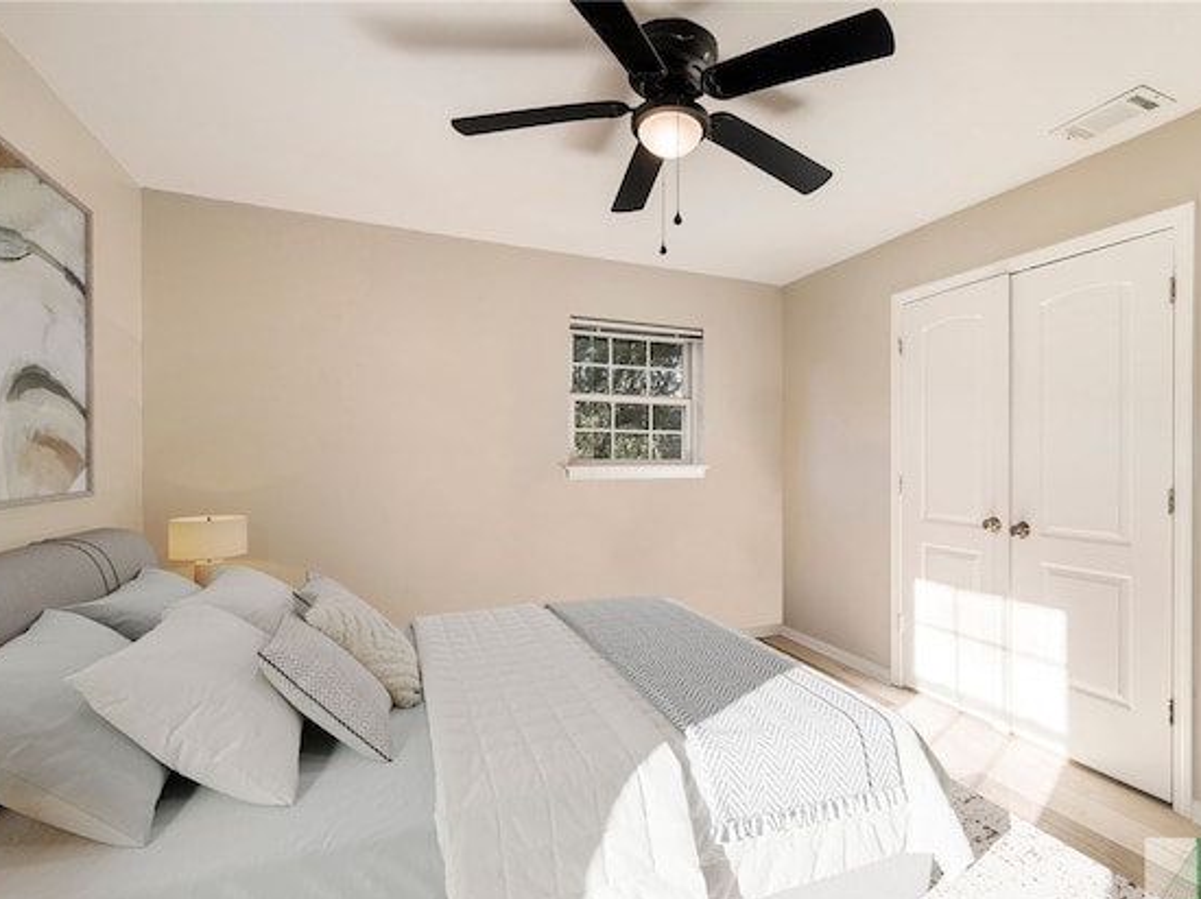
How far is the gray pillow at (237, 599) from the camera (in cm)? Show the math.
Edges: (180, 602), (295, 605)
Actual span ≈ 36.5 cm
Span in pixels = √((295 - 180)² + (605 - 602)²) = 115 px
Focal length ≈ 620 px
Distance = focal length · actual span / span in pixels = 620 · 36.5 / 115 = 196.8 cm
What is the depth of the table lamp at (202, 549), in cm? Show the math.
Edges: (167, 549), (248, 549)
Actual span ≈ 33.7 cm
Span in pixels = 248 - 167 = 81 px
Distance = focal length · actual span / span in pixels = 620 · 33.7 / 81 = 258.0 cm
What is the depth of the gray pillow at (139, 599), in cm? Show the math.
Edges: (62, 609), (199, 587)
Actual span ≈ 38.8 cm
Span in pixels = √((199 - 62)² + (609 - 587)²) = 139 px
Distance = focal length · actual span / span in pixels = 620 · 38.8 / 139 = 173.1 cm
